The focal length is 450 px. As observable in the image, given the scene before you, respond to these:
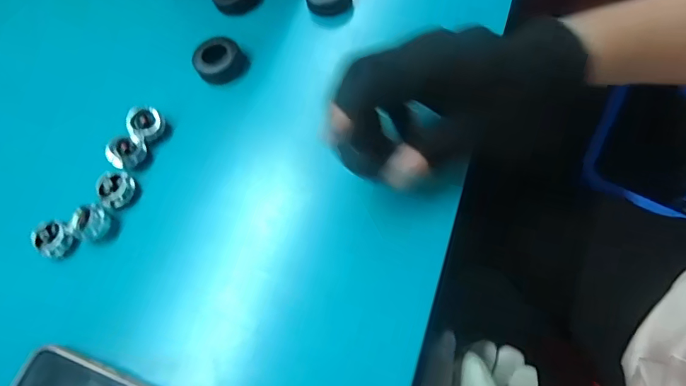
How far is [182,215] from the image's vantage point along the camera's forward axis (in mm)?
323

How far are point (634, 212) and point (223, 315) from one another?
47.6 centimetres

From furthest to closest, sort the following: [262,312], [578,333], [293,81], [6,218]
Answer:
[578,333], [6,218], [293,81], [262,312]

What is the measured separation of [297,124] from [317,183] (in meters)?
0.053

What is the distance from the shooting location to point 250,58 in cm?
37.5

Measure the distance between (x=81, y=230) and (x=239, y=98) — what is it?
14.3cm

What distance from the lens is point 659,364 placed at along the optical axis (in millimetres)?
329

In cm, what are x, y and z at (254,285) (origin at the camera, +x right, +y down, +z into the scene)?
(-5.6, 5.9, 29.4)

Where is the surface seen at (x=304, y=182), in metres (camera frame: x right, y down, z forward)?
(-0.026, -0.007, 0.312)

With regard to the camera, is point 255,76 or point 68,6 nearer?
point 255,76

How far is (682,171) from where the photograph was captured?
99.2 cm

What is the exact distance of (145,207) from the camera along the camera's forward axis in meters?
0.332

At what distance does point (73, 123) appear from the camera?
1.495 feet

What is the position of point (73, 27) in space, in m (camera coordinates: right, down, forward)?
(-0.256, -0.158, 0.443)

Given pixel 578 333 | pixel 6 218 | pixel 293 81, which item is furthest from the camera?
pixel 578 333

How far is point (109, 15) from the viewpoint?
440 mm

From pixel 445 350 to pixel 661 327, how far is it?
192mm

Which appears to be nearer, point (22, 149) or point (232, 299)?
point (232, 299)

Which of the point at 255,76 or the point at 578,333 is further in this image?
the point at 578,333

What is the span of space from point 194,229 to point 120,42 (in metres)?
0.244

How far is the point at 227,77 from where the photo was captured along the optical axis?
0.368 m

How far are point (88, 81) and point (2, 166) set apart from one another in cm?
10.8

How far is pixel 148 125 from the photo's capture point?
34.8 cm
